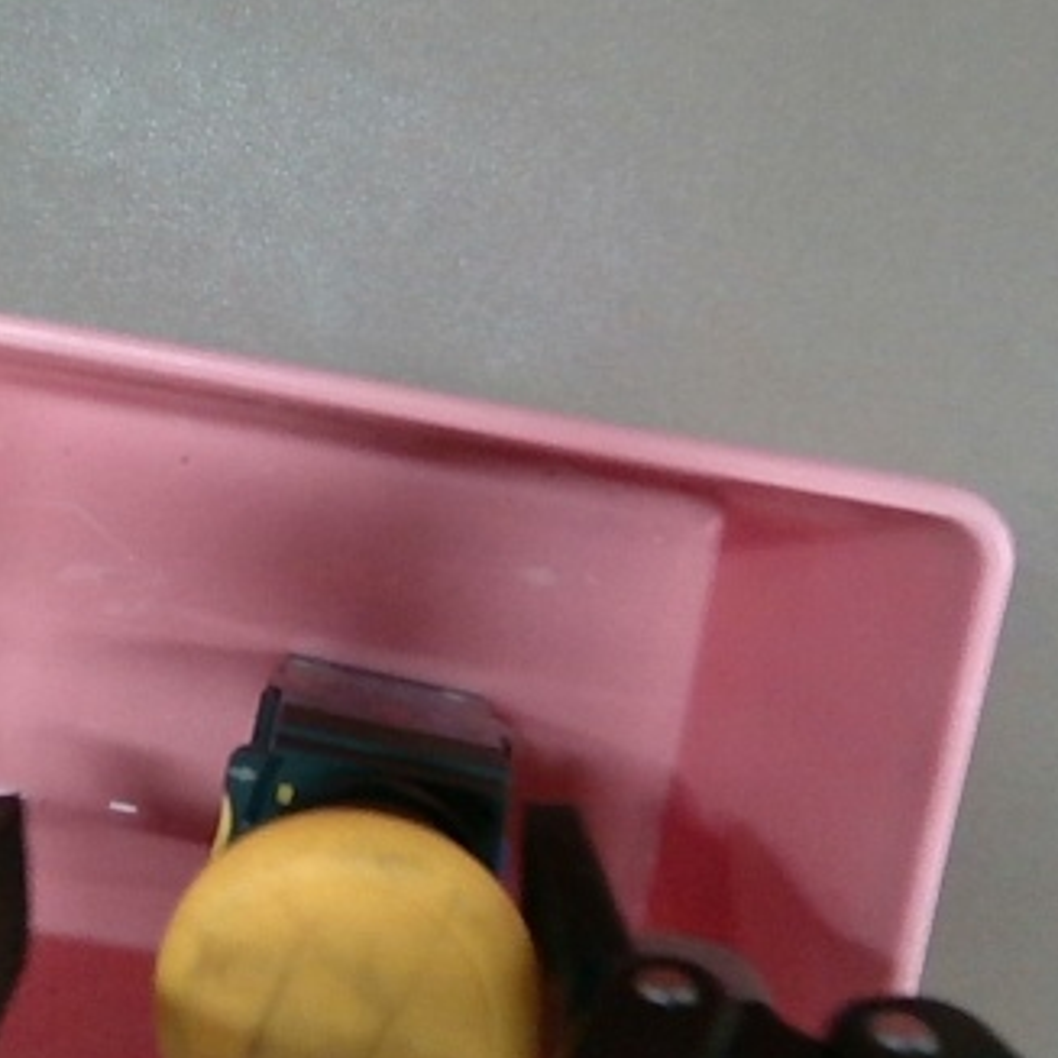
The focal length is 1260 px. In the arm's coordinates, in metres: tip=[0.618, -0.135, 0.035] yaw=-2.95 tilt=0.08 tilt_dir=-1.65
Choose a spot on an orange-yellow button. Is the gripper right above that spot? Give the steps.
Orange-yellow button: at (351, 988)
Spot straight below the gripper: (281, 865)
Error right in the picture: about 0.009 m
Error up in the picture: about 0.005 m (as if seen from straight overhead; perspective puts the point's pixel below the landing spot)
Picture right, in the arm's axes = (cos(yaw), sin(yaw)) = (cos(-2.95), sin(-2.95)) = (-0.982, -0.190)
Picture up, in the arm's axes = (-sin(yaw), cos(yaw)) = (0.190, -0.982)
Move = error right * picture right + error up * picture up = 0.009 * (-0.982, -0.190) + 0.005 * (0.190, -0.982) = (-0.008, -0.007) m
Target = tip + move = (0.618, -0.135) + (-0.008, -0.007) = (0.610, -0.142) m
Length of the move = sqrt((-0.008)^2 + (-0.007)^2) = 0.011 m
Lined up (within 0.02 m)? 0.011 < 0.02, so yes
